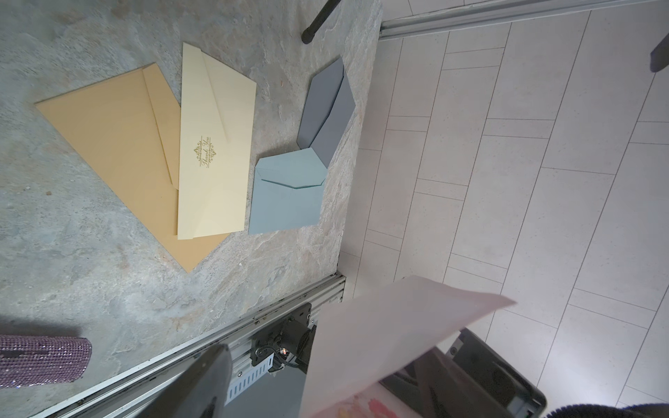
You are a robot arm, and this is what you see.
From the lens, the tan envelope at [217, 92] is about 31.1 centimeters away.
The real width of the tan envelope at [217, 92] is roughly 10.1 centimeters.
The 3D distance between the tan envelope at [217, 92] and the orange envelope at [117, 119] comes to 11.9 centimeters.
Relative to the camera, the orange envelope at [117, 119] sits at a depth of 23.5 centimeters.
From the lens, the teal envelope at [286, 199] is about 47.5 centimeters away.
